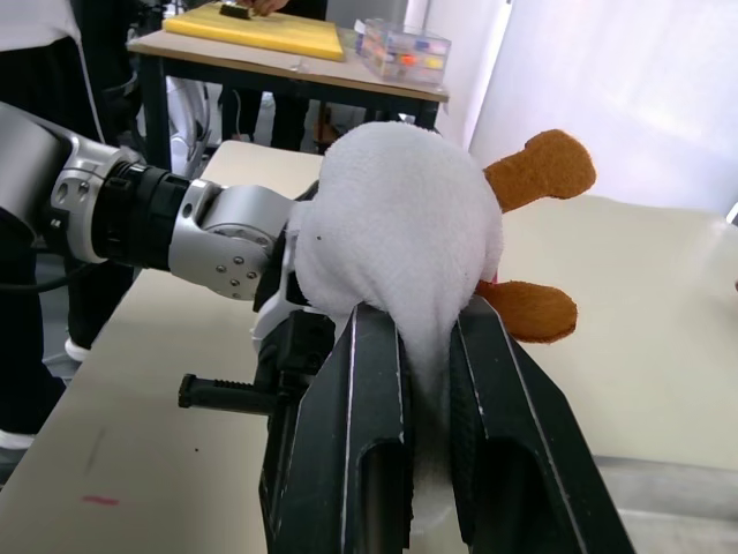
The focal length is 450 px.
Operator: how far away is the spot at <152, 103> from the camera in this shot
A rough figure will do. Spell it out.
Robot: one hundred three centimetres
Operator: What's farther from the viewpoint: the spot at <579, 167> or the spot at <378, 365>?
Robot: the spot at <579, 167>
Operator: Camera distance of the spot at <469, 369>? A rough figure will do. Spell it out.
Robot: six centimetres
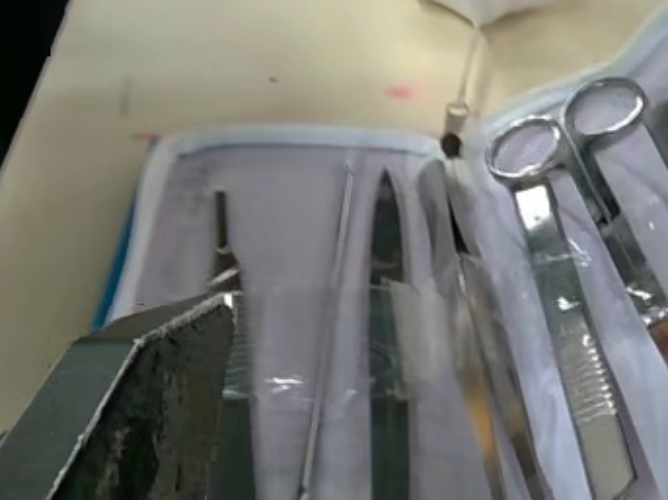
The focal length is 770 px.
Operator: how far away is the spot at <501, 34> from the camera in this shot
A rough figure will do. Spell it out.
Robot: twenty-eight centimetres
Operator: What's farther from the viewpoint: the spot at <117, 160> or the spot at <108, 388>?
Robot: the spot at <117, 160>
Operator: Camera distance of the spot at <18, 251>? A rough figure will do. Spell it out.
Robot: twenty-one centimetres
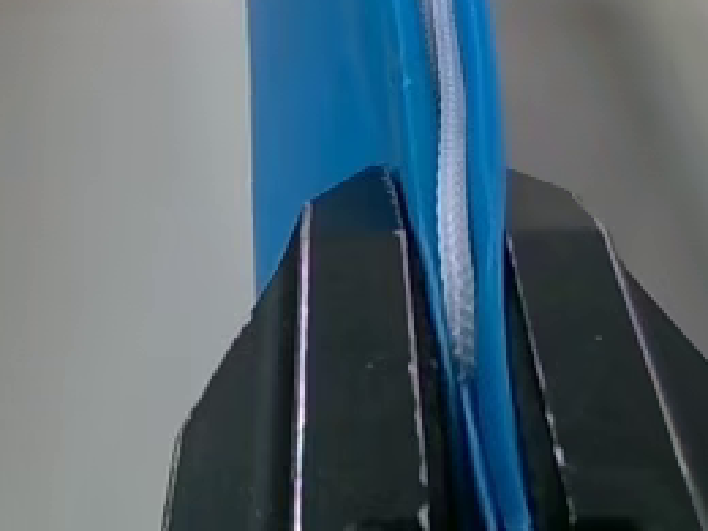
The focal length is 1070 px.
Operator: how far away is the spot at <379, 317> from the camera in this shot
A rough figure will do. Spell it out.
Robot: seven centimetres
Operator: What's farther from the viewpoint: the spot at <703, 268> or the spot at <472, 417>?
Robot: the spot at <703, 268>
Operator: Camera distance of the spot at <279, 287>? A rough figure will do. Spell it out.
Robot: seven centimetres
